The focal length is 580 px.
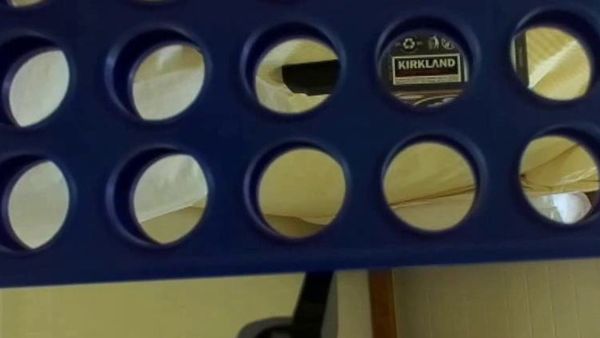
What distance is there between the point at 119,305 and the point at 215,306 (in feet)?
0.930

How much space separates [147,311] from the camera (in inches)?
62.05

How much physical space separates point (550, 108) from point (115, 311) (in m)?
1.515

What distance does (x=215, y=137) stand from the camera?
0.168 m

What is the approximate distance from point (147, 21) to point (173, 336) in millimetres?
1543

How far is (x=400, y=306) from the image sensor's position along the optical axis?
215.7 centimetres

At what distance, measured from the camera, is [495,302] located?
1.846m

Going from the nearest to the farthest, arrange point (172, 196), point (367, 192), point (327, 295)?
point (327, 295), point (367, 192), point (172, 196)

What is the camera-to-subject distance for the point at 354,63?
16.4 centimetres

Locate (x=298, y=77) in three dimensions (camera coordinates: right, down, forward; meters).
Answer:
(0.000, -0.103, 0.677)

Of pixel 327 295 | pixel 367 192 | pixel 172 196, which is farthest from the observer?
pixel 172 196

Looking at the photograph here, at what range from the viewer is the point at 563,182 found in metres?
1.147

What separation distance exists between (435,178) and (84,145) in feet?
3.921

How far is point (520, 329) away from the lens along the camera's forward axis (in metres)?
1.762

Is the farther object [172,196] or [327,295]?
[172,196]

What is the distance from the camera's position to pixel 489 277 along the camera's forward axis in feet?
6.158

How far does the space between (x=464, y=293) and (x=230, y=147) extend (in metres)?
1.923

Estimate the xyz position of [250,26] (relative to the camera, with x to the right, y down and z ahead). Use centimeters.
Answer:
(-1.3, -4.0, 16.9)

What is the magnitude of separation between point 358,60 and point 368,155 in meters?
0.027

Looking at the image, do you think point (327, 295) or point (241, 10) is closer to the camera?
point (327, 295)

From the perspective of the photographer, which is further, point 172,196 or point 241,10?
point 172,196

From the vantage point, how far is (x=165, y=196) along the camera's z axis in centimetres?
57.0

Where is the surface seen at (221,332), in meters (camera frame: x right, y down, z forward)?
(-0.223, 0.474, 1.709)
